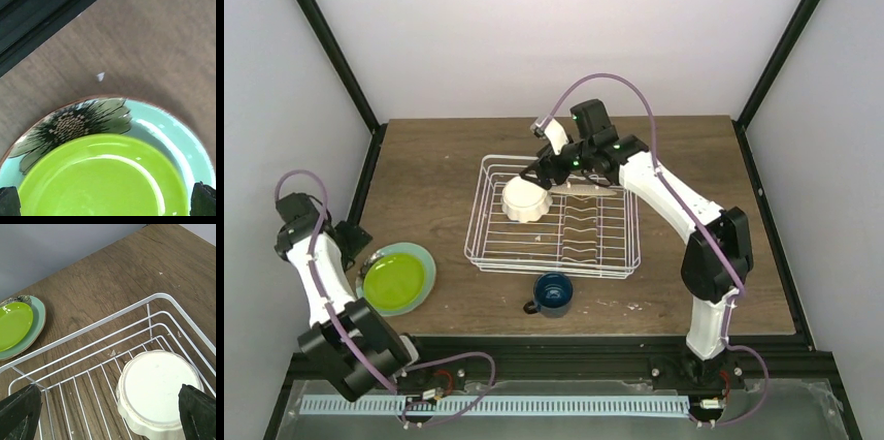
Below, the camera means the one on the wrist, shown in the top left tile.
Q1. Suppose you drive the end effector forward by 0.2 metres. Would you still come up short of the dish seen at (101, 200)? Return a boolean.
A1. False

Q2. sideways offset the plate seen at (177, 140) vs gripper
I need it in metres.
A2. 0.064 metres to the right

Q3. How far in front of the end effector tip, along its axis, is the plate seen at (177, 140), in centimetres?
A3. 11.6 centimetres

